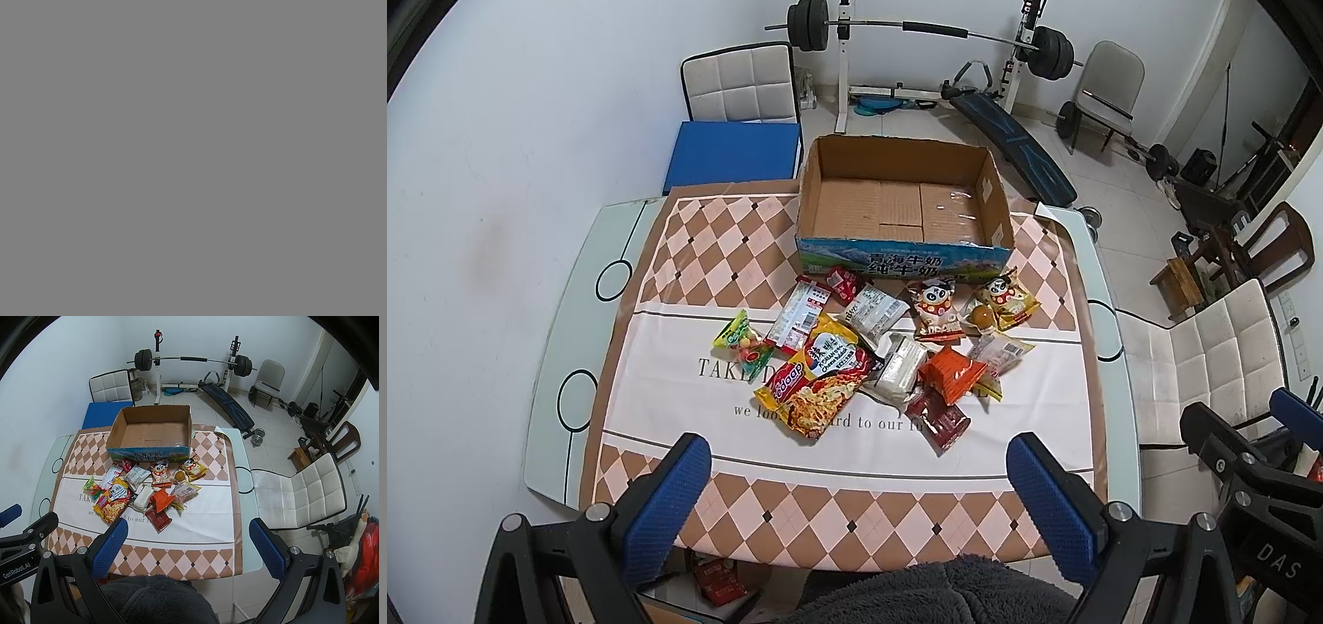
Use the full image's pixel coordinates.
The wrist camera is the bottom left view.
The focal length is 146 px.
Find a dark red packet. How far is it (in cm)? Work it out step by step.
Pixel: (160, 520)
Edges: (149, 507), (165, 527)
Apparent size = sqrt((165 - 149)^2 + (527 - 507)^2) = 26 px
Actual size ≈ 9.6 cm
Distance from the camera = focal length * actual size / apparent size = 146 * 9.6 / 26 = 53.9 cm
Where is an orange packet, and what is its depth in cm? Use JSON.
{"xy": [162, 499], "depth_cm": 51.0}
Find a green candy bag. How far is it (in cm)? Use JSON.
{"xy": [91, 489], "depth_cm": 53.0}
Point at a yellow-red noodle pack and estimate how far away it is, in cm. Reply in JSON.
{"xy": [113, 505], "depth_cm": 50.3}
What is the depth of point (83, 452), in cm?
64.4
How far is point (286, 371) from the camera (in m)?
1.72
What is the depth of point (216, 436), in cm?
74.5
